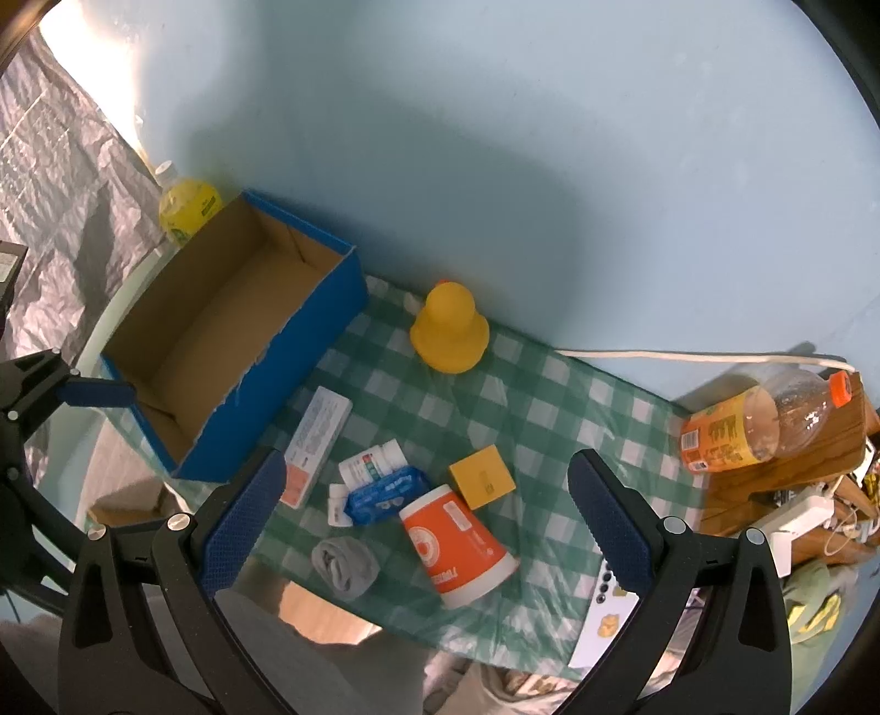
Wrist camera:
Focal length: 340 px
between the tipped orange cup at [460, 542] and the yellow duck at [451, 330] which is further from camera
the yellow duck
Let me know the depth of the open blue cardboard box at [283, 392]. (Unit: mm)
about 355mm
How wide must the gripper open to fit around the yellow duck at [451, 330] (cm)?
about 8.7cm
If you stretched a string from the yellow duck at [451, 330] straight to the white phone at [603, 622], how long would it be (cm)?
about 38.7cm
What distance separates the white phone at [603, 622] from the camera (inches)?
about 10.7in
